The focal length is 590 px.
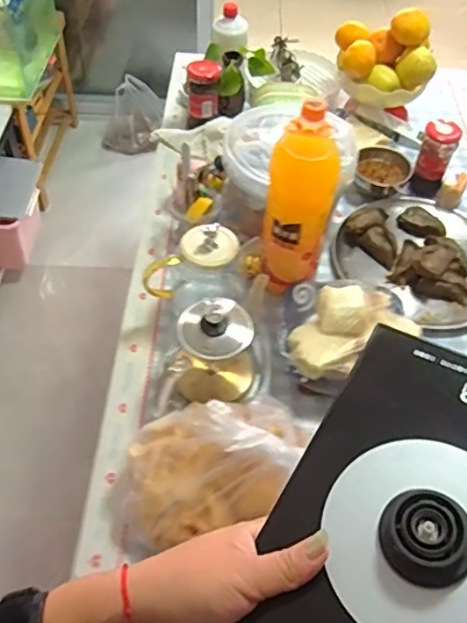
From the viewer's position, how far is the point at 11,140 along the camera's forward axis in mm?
1778

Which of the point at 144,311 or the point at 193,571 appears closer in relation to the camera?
the point at 193,571

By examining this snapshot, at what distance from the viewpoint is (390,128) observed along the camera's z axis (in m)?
1.139

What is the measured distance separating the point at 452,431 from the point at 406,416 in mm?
32

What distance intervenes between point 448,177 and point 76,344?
1.281m

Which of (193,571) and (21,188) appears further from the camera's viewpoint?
(21,188)

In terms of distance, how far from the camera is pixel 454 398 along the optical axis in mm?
422

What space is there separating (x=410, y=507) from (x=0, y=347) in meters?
1.689

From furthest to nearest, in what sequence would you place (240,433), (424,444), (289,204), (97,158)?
(97,158)
(289,204)
(240,433)
(424,444)

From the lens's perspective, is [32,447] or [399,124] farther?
[32,447]

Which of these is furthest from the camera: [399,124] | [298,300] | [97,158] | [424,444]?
[97,158]

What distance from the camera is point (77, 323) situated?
6.300 feet

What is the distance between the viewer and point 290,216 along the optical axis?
81.0 cm

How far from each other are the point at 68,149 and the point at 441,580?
214.1cm

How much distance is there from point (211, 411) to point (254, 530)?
0.311m

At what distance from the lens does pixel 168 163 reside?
1100mm

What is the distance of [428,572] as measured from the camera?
0.348 m

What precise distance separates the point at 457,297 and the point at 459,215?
0.646 ft

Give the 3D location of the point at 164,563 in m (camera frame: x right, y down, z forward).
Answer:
(-0.041, 0.150, 0.360)

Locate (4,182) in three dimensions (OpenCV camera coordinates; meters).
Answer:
(-0.708, -0.399, 1.821)

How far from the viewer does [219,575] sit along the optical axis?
1.150 ft

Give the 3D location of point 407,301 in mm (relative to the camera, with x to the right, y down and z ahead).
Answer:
(286, -17, 958)

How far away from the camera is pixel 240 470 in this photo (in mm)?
634
